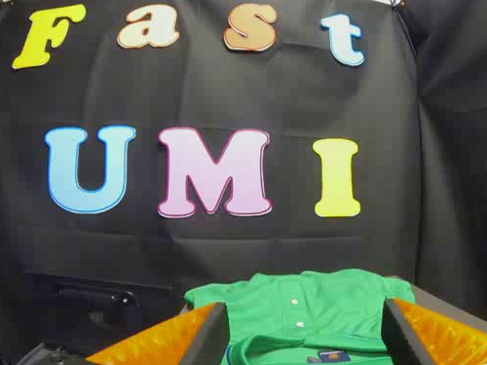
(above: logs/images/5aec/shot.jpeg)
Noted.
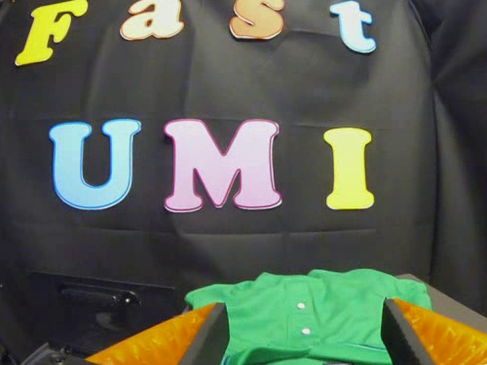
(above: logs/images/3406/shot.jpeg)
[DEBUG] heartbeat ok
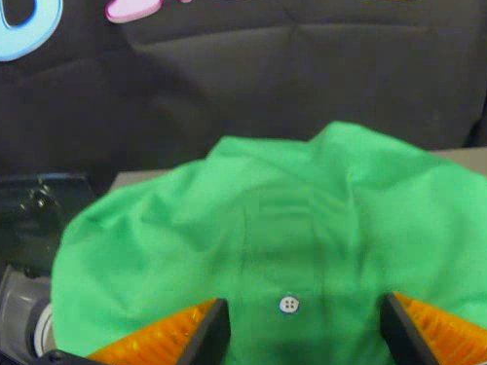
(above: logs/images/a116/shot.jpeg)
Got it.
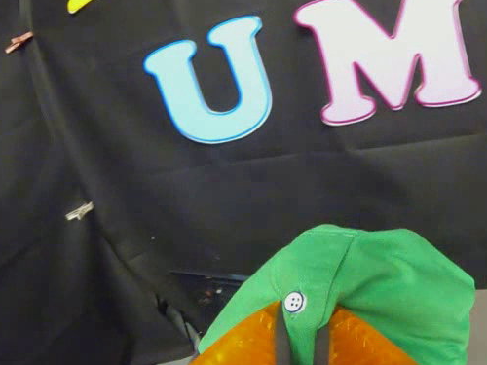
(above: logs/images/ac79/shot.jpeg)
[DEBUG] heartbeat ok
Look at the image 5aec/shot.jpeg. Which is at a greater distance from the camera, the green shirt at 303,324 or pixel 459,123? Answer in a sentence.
The more distant is pixel 459,123.
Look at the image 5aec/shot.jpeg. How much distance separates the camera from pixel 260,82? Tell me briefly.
Approximately 1034 millimeters.
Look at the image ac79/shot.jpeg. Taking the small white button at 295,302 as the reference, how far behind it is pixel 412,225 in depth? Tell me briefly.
Close to 587 millimeters.
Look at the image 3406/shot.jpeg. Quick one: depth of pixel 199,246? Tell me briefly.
Estimated at 908 millimeters.
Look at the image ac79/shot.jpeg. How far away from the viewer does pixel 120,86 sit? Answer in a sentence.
It's about 826 millimeters away.
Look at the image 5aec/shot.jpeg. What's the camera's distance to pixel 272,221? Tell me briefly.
Depth: 972 millimeters.
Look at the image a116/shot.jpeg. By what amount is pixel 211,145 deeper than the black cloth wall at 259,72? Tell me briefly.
Something like 109 millimeters.
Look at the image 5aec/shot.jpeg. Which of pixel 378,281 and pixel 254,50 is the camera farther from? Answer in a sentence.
Pixel 254,50 is further.
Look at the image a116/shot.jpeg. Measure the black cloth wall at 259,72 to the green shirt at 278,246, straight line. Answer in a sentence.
My estimate is 540 millimeters.
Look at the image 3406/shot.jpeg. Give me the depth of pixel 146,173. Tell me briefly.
Depth: 924 millimeters.
